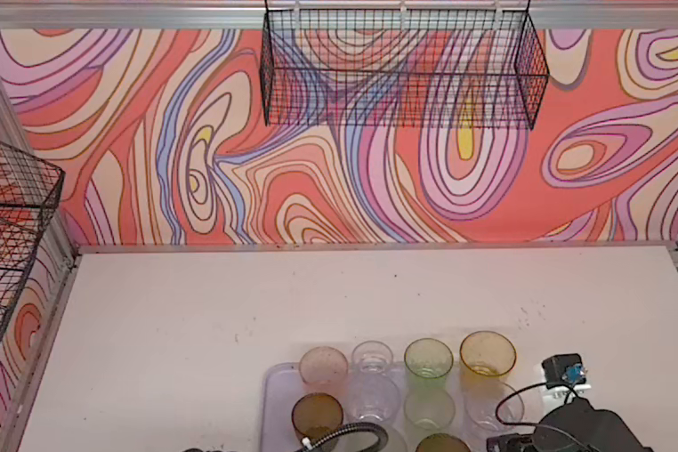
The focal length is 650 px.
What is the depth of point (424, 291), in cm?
116.8
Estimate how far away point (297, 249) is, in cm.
126.6
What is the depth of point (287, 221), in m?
1.226
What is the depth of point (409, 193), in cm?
118.8
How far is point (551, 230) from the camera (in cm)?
125.2
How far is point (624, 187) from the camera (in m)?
1.177
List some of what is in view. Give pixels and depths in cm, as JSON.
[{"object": "bright green cup", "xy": [428, 360], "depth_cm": 103.1}, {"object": "small clear cup", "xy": [372, 360], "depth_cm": 104.6}, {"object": "peach cup", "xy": [325, 368], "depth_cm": 99.2}, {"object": "yellow plastic cup", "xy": [487, 359], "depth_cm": 102.4}, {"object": "clear cup", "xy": [484, 394], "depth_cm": 99.2}]
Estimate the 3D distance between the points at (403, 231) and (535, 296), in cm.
27.7
